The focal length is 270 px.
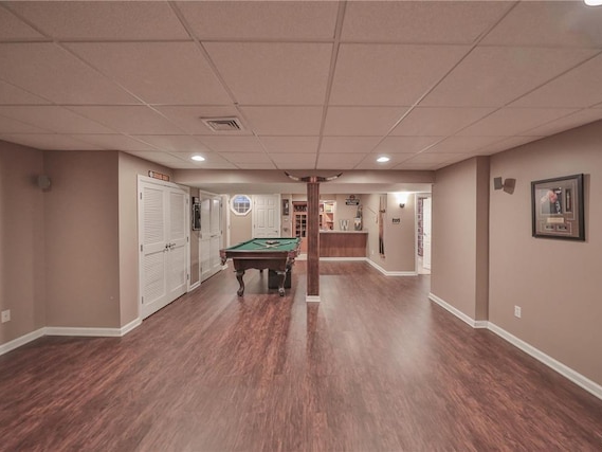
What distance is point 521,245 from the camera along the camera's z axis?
3.00 m

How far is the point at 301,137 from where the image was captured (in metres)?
2.69

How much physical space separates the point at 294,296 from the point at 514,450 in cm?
363

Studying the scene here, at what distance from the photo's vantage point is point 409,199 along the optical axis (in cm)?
669

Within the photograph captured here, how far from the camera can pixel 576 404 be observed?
2061mm

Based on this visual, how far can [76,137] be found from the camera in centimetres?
271

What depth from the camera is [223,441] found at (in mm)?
1748

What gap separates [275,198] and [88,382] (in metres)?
7.18

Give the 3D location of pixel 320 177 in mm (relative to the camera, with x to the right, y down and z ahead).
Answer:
(336, -843, 4583)

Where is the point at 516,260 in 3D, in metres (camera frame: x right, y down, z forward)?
(2.50, 0.40, 3.05)

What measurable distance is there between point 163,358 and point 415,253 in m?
5.92

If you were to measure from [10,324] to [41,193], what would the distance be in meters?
1.51

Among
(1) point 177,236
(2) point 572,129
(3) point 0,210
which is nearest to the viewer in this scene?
(2) point 572,129

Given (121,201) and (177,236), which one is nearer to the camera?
(121,201)

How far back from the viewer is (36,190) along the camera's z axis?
3193 mm

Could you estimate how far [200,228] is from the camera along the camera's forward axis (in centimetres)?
575

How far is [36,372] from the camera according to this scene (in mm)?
2537

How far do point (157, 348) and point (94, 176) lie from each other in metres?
2.22

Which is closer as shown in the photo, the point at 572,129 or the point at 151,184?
the point at 572,129

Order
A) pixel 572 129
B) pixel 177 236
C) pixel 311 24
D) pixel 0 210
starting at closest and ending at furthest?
pixel 311 24
pixel 572 129
pixel 0 210
pixel 177 236

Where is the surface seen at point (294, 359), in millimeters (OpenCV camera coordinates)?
(-61, 1374, 2741)

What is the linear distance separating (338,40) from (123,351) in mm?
3522

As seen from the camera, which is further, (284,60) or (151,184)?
(151,184)
